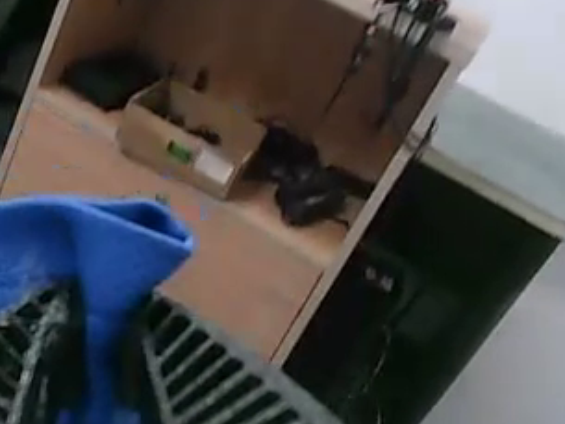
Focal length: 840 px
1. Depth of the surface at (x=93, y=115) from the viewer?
1063 millimetres
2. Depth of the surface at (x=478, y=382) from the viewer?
1680 millimetres
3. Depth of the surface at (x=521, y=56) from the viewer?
1466 millimetres
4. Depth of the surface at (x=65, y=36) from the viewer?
1045 millimetres
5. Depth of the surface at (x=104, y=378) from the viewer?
130 millimetres
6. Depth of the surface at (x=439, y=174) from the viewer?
1251 millimetres
